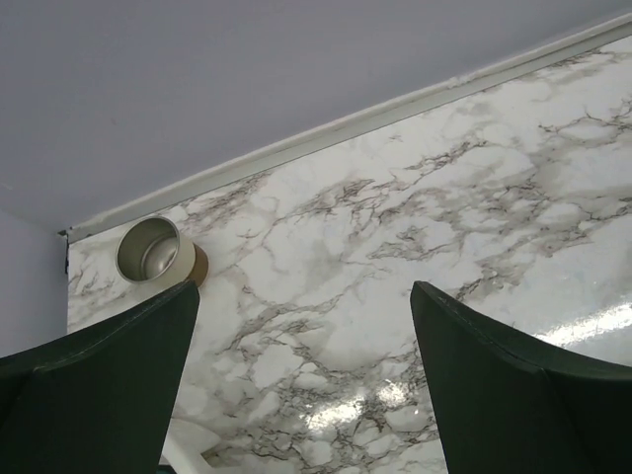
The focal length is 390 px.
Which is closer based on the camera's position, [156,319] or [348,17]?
[156,319]

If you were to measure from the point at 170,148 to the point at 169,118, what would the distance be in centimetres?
5.2

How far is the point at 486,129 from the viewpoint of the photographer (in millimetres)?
469

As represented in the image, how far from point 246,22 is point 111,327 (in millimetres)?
374

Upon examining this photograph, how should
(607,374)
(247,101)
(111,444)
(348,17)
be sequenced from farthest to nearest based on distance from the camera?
(247,101), (348,17), (111,444), (607,374)

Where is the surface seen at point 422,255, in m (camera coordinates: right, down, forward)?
(0.115, 0.015, 0.429)

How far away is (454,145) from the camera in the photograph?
471mm

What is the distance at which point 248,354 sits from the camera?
0.432 meters

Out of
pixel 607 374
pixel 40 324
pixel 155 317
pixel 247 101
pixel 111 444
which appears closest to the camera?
pixel 607 374

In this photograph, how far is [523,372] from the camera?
6.8 centimetres

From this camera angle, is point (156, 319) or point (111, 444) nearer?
point (111, 444)

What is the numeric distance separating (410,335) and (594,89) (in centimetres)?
36.9

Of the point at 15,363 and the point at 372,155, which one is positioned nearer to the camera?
the point at 15,363

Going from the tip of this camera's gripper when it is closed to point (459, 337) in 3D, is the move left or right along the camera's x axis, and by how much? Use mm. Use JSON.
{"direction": "right", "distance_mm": 43}

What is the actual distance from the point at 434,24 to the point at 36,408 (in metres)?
0.498

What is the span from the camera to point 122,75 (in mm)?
398

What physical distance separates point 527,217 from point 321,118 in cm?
28.6

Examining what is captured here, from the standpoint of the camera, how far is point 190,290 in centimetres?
14.4

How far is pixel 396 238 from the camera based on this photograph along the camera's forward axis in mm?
443

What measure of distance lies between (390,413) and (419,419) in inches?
1.08

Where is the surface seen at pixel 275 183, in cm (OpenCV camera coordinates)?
(-5.8, -7.7, 51.2)

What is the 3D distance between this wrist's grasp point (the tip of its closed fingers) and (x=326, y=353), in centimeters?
28.2

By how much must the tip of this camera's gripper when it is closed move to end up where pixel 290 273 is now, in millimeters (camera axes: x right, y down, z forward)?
(-26, 18, 308)

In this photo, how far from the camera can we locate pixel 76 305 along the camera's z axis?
51.0 cm

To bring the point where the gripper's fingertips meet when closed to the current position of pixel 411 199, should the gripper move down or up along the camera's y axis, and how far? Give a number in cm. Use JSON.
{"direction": "up", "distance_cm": 6.8}

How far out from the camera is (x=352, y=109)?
0.524 m

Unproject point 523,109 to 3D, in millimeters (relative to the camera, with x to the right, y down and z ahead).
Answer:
(251, -162, 468)
